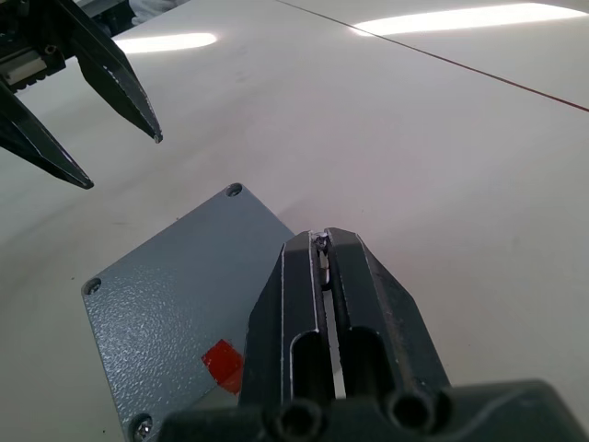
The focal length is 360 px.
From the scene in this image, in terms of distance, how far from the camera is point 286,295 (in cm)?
7.1

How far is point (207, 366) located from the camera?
105 mm

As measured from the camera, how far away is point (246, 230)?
0.138 m

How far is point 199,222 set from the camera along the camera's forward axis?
14.8 centimetres

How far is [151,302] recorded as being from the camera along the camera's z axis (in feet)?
0.407

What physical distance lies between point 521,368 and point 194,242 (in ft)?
0.410

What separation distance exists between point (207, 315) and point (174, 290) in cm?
1.8

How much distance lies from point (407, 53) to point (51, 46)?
0.255 metres

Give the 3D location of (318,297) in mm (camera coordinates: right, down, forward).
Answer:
(5, 15, 70)

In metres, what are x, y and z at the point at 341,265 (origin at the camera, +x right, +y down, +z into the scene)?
(0.010, 0.010, 0.076)

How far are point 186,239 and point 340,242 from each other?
0.077 metres

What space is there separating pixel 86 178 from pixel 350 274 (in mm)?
119

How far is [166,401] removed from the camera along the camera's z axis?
0.330ft

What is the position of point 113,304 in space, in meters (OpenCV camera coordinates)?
(-0.065, 0.030, 0.127)

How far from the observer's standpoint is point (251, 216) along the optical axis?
14.5cm

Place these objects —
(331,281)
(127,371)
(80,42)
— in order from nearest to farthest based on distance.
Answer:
(331,281), (127,371), (80,42)

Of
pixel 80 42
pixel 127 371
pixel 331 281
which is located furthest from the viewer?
pixel 80 42

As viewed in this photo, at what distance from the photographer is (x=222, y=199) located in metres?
0.156

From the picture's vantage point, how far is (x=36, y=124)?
131 millimetres

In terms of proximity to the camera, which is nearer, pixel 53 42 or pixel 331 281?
pixel 331 281

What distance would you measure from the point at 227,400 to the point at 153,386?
0.023 metres

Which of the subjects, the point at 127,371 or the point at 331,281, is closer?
the point at 331,281
